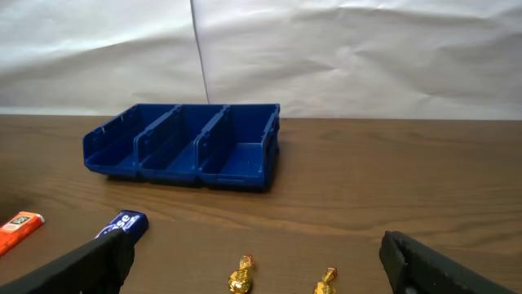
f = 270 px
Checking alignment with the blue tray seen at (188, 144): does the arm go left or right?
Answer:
left
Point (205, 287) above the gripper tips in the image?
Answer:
no
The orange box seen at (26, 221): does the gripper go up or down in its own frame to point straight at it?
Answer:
down
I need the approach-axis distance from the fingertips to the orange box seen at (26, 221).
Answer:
about 18.5 cm
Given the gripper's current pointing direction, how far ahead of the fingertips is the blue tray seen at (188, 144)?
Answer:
about 38.7 cm
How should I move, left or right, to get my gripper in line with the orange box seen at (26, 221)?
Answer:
left
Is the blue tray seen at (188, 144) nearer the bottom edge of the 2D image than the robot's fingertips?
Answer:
no
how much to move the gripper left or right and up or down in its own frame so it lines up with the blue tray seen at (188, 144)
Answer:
left 14.7 cm and down 16.3 cm
